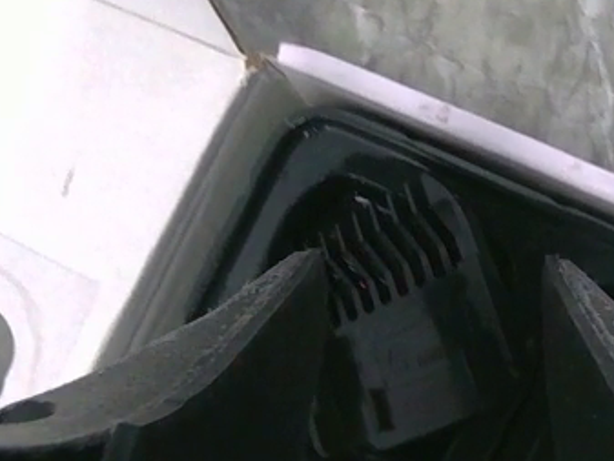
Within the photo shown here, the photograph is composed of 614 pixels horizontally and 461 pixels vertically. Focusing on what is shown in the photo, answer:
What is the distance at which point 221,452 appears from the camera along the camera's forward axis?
10.1cm

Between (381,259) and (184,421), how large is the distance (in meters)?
0.085

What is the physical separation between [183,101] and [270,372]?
74mm

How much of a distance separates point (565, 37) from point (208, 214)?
0.114m

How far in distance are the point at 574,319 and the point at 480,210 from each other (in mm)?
48

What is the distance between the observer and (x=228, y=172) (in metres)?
0.174

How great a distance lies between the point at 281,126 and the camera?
0.173 metres

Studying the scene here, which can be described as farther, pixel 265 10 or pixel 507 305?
pixel 265 10

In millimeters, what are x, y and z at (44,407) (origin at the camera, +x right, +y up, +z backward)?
(-25, -17, -85)

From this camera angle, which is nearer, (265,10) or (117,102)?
(117,102)

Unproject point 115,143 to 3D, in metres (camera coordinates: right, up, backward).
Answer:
(-0.040, 0.019, -0.179)

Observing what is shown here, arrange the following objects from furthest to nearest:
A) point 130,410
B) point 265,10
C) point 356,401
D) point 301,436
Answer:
point 265,10
point 356,401
point 301,436
point 130,410

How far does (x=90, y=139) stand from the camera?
0.182 meters

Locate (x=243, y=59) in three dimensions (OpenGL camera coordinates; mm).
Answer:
(-13, 37, -172)

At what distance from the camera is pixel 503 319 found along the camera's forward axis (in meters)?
0.159

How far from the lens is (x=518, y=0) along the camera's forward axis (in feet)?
0.717

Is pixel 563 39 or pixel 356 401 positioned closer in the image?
pixel 356 401

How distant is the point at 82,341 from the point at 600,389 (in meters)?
0.112

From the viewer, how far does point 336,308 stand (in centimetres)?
17.1

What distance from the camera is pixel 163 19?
17.9 centimetres

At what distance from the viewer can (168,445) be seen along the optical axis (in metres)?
0.084

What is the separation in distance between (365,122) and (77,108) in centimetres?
6.5

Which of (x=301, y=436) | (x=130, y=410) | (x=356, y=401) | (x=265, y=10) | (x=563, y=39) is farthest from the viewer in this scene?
(x=265, y=10)
